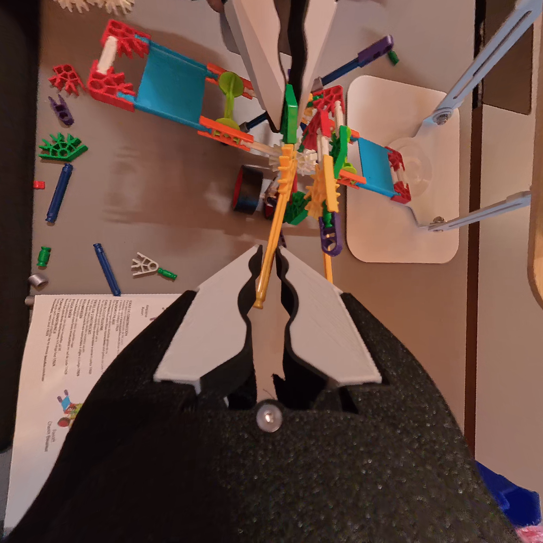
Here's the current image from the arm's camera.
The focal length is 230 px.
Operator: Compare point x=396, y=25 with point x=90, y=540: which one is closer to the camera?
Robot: Closer: point x=90, y=540
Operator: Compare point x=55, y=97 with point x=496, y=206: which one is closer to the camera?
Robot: Closer: point x=496, y=206
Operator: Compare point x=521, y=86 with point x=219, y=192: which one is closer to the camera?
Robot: Closer: point x=219, y=192
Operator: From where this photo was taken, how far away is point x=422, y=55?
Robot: About 30.0 cm.
